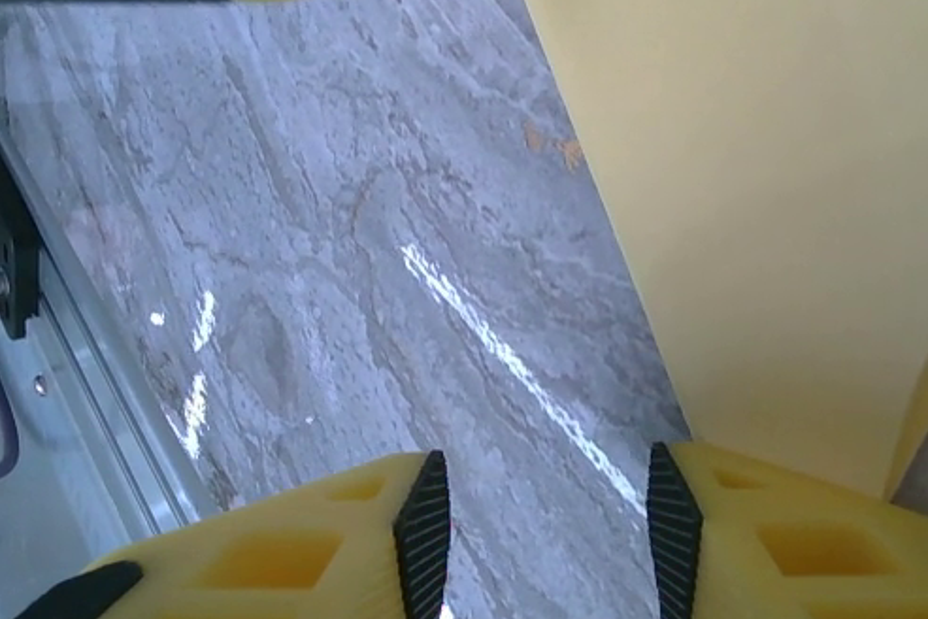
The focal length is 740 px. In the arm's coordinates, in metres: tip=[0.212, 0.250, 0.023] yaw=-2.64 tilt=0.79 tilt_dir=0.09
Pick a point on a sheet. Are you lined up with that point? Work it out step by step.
Sheet: at (823, 129)
Where the gripper would land if it went straight down: (617, 442)
Error right in the picture ~ 0.028 m
Error up in the picture ~ 0.045 m
Picture right, in the arm's axes = (cos(yaw), sin(yaw)) = (cos(-2.64), sin(-2.64)) = (-0.877, -0.481)
Picture up, in the arm's axes = (-sin(yaw), cos(yaw)) = (0.481, -0.877)
Move = error right * picture right + error up * picture up = 0.028 * (-0.877, -0.481) + 0.045 * (0.481, -0.877) = (-0.003, -0.053) m
Target = tip + move = (0.212, 0.250) + (-0.003, -0.053) = (0.209, 0.197) m
Distance to move = sqrt((-0.003)**2 + (-0.053)**2) = 0.053 m
Lined up (within 0.02 m)? 0.053 >= 0.02, so no
